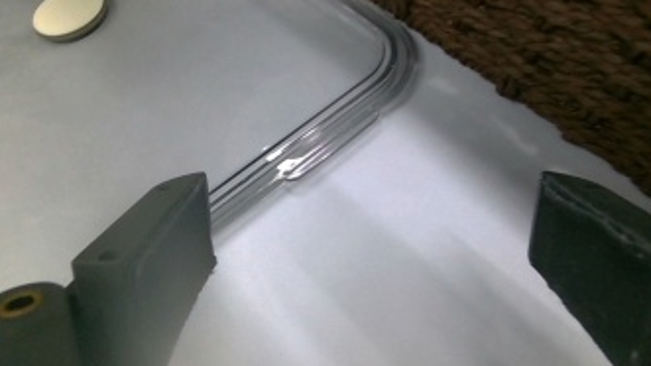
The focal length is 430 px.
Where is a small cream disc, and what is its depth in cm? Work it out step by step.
Location: (69, 14)
Edge pixels: (33, 26), (104, 2)
Size in pixels = sqrt((104 - 33)**2 + (26 - 2)**2) = 75 px
True size ~ 3.6 cm
Depth = focal length * true size / size in pixels = 430 * 3.6 / 75 = 20.6 cm
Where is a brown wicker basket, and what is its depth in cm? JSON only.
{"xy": [596, 18], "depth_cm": 11.2}
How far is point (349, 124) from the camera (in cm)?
15.4
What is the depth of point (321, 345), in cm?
12.0
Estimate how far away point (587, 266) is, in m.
0.08
